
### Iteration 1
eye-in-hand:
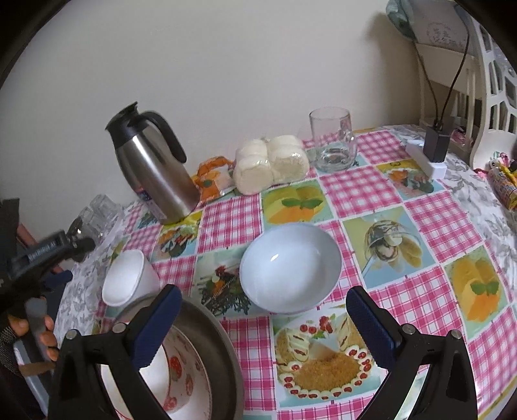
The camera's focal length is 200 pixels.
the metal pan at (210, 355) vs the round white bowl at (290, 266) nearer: The metal pan.
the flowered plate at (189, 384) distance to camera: 6.5 inches.
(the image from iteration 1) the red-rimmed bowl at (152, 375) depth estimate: 7.1 inches.

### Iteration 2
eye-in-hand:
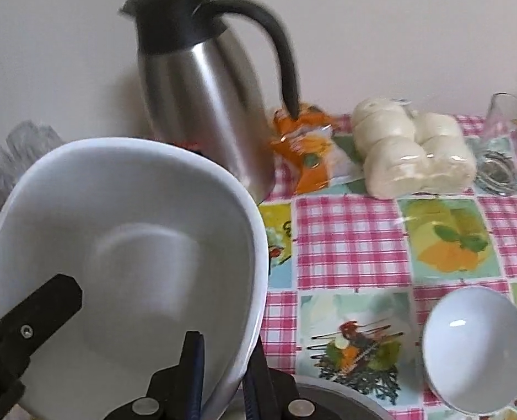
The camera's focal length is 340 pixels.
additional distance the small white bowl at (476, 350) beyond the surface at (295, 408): 7.1 inches.
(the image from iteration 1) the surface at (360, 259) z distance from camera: 9.5 inches.
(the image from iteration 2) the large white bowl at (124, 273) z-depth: 6.1 inches.
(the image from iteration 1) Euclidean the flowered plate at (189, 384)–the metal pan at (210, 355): 2.0 inches.
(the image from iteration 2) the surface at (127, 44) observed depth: 17.8 inches.
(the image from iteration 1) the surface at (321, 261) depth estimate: 9.1 inches.
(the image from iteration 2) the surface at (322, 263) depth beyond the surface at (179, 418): 11.3 inches.
